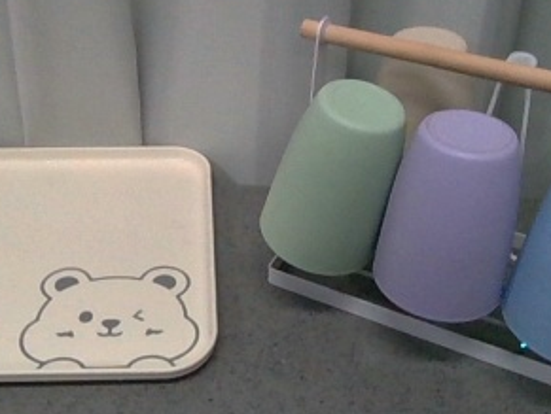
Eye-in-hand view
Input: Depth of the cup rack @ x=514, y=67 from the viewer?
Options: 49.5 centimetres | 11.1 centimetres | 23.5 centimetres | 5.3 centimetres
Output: 49.5 centimetres
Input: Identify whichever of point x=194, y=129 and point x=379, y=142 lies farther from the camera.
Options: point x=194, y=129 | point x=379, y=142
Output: point x=194, y=129
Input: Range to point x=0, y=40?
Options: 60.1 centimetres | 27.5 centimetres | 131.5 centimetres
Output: 60.1 centimetres
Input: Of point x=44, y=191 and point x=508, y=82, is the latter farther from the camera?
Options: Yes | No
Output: No
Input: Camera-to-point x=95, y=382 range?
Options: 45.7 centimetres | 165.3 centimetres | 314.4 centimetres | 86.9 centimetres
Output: 45.7 centimetres
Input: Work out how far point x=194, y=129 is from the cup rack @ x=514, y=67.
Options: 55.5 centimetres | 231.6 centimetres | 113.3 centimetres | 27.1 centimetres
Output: 27.1 centimetres
